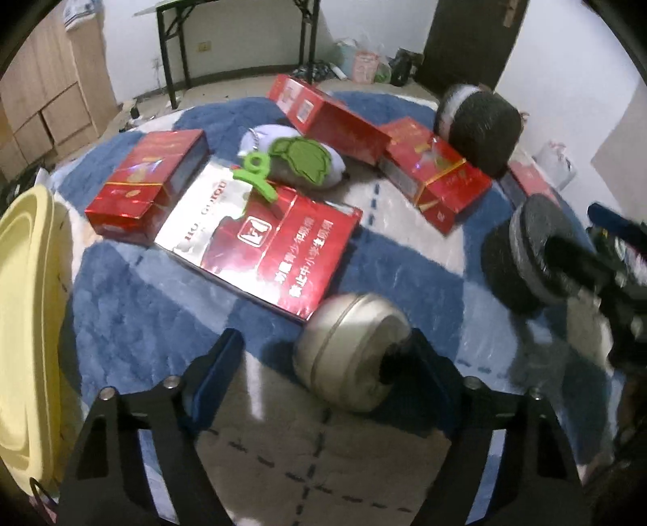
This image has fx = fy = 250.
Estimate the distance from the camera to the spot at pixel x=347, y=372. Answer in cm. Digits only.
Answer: 8.2
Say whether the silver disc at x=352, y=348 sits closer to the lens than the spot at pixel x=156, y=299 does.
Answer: yes
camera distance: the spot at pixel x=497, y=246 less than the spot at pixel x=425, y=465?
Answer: no
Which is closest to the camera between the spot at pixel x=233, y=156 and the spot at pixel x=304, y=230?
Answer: spot at pixel x=304, y=230
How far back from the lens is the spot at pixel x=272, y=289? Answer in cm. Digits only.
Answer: 10.6
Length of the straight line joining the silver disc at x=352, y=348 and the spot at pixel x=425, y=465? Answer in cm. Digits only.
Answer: 9.3
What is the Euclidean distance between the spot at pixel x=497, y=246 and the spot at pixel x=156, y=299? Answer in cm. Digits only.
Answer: 21.1
